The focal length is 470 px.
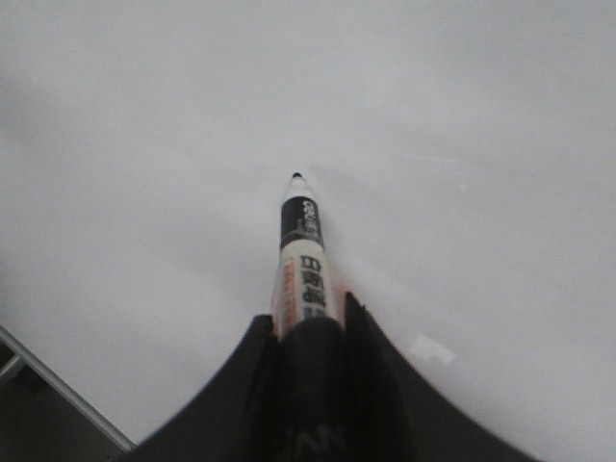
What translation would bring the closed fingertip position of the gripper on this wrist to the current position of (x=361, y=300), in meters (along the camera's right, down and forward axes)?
(0.025, 0.008, 0.119)

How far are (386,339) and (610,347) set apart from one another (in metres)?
0.141

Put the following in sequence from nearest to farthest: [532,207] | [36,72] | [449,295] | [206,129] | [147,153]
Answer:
1. [532,207]
2. [449,295]
3. [206,129]
4. [147,153]
5. [36,72]

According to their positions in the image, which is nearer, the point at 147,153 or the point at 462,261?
the point at 462,261

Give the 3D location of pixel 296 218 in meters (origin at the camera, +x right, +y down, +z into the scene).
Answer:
(-0.003, 0.000, 0.182)

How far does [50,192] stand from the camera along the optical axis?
1.099 feet

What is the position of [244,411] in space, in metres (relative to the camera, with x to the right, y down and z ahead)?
(-0.009, 0.029, 0.073)

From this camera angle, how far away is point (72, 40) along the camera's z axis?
275 millimetres

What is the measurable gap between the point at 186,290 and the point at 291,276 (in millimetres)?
172

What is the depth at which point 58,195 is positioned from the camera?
0.332 m

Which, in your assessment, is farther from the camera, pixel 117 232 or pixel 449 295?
pixel 117 232

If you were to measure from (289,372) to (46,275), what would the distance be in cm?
34.9

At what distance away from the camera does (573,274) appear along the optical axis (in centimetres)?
19.0

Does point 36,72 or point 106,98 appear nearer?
point 106,98

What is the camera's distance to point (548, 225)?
18.9cm

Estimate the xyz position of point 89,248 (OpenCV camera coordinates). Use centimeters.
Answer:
(-15.1, 2.0, 33.2)

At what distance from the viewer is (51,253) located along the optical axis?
0.359 meters

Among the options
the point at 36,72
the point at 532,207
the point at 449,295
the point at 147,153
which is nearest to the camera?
the point at 532,207

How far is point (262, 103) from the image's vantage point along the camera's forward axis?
0.758 ft

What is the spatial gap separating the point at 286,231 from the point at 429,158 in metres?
0.074

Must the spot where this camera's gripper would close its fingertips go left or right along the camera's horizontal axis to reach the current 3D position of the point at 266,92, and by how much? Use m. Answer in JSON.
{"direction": "left", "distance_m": 0.022}

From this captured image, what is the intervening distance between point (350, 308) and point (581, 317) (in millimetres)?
125

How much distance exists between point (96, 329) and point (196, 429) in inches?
12.89

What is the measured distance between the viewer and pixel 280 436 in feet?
0.217

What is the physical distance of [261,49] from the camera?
0.225 m

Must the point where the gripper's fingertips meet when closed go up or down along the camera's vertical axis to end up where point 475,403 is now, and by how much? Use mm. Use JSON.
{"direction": "down", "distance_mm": 53}

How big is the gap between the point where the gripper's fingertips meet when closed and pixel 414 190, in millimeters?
112
